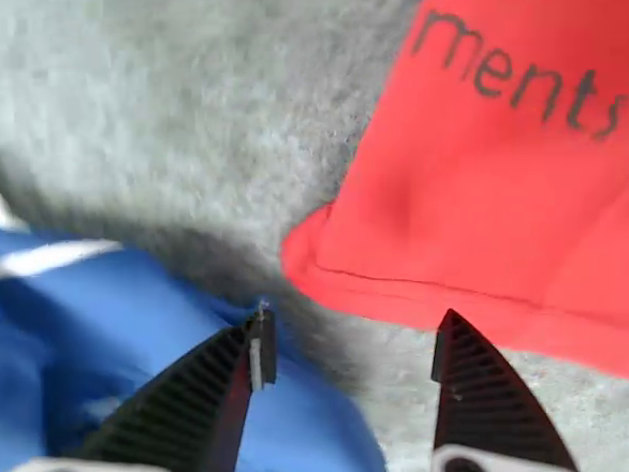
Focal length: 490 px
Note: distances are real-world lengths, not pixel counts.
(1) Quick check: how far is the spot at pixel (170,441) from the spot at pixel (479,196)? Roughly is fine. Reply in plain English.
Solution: The distance is about 13cm.
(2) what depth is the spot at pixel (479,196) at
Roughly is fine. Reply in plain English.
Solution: The depth is 17cm.
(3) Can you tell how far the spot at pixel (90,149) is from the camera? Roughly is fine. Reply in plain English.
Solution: Maybe 16cm.
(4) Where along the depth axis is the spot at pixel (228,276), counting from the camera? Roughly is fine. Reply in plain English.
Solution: It's roughly 18cm from the lens.
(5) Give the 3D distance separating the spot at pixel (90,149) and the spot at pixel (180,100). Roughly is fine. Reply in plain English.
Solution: ~4cm
